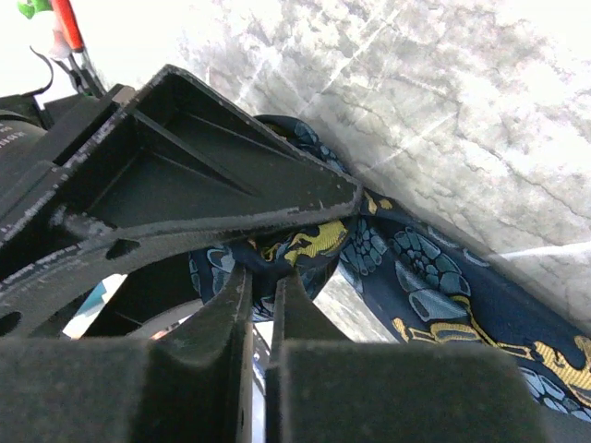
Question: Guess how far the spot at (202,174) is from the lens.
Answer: Close to 0.135 metres.

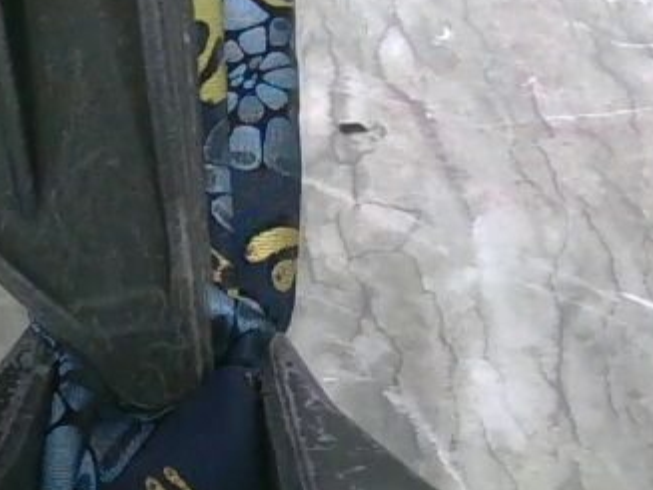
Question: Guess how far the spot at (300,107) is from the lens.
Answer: Close to 0.185 metres.

